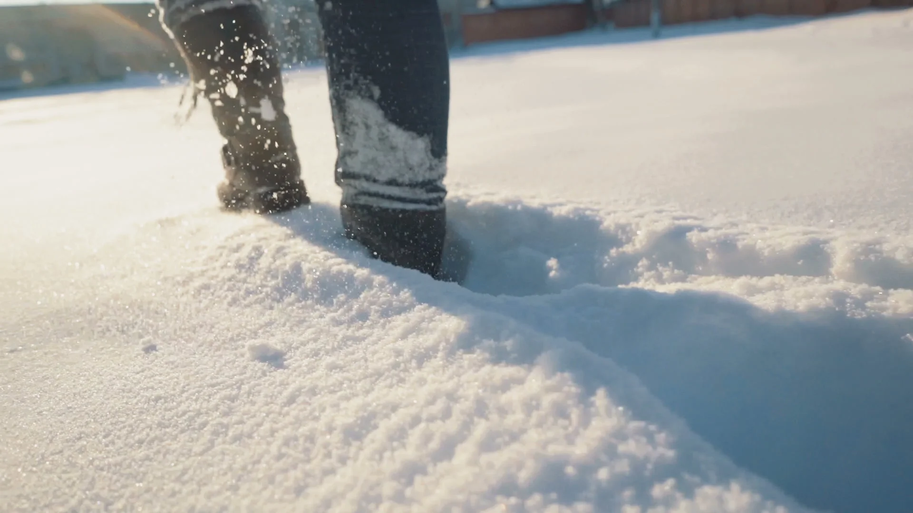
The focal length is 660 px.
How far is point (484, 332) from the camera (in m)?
0.516
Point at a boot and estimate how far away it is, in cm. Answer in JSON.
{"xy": [246, 108], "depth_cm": 84.3}
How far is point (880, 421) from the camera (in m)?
0.441
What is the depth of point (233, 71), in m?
0.833
